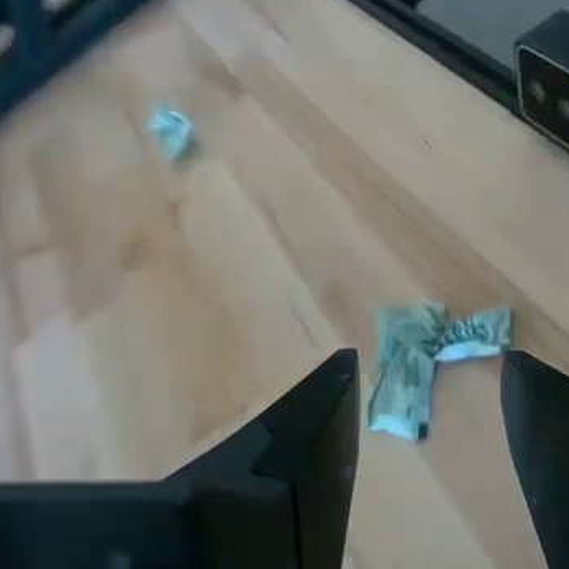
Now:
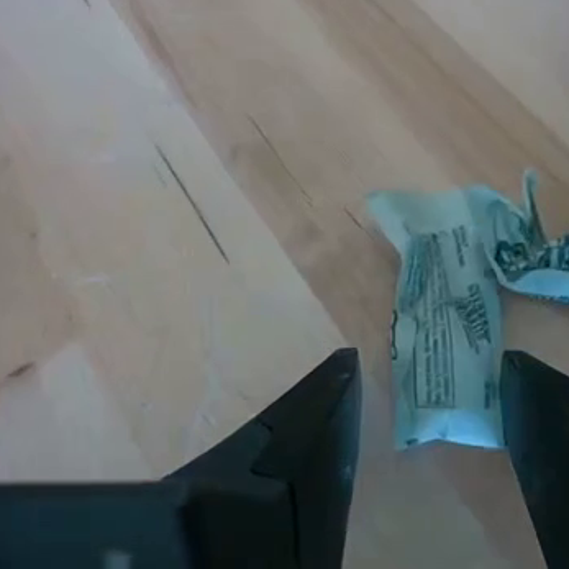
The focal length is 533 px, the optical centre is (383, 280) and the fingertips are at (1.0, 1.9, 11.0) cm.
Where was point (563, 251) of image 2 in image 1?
[455, 333]
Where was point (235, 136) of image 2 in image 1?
[322, 290]
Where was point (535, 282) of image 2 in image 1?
[446, 353]
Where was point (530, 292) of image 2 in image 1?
[447, 353]
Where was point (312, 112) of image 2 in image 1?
[356, 270]
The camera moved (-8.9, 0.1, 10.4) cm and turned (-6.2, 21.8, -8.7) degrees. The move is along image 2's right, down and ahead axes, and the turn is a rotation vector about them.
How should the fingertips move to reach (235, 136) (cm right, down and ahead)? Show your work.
In image 1: (322, 290)
Lens distortion: small
With the camera's turn undone = (322, 290) rotated by (6.2, -21.8, 8.7) degrees = (99, 202)
Disparity in x = 99 - 235 = -136 px
Pixels from centre = 99 - 383 = -284 px
Depth = (focal length · move right - pixels from centre · move ahead) / disparity = (533 · (-8.9) - (-284) · 10.4) / (-136) = (-4743.7 - (-2953.6)) / (-136) = -1790.1 / (-136) = 13.2 cm
Right of the camera = (x - centre x) · depth / focal length = (235 - 383) · 13.2 / 533 = -3.7 cm
Down from the camera = (y - centre y) · depth / focal length = (136 - 280) · 13.2 / 533 = -3.6 cm
From the fingertips = (right, down, depth) - fingertips = (-3.7, -3.6, 13.2) - (1.0, 1.9, 11.0) = (-4.7, -5.5, 2.2) cm
Would closing now pinch that exact spot? no
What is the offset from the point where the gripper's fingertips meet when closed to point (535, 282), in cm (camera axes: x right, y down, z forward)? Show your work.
In image 1: (446, 353)
Lens distortion: small
With the camera's turn undone = (446, 353) rotated by (6.2, -21.8, 8.7) degrees = (233, 289)
Disparity in x = 233 - 535 = -302 px
Pixels from centre = 233 - 383 = -150 px
Depth = (focal length · move right - pixels from centre · move ahead) / disparity = (533 · (-8.9) - (-150) · 10.4) / (-302) = (-4743.7 - (-1560)) / (-302) = -3183.7 / (-302) = 10.5 cm
Right of the camera = (x - centre x) · depth / focal length = (535 - 383) · 10.5 / 533 = 3.0 cm
Down from the camera = (y - centre y) · depth / focal length = (282 - 280) · 10.5 / 533 = 0.0 cm
From the fingertips = (right, down, depth) - fingertips = (3.0, 0.0, 10.5) - (1.0, 1.9, 11.0) = (2.0, -1.9, -0.5) cm
Would closing now pinch that exact spot? no
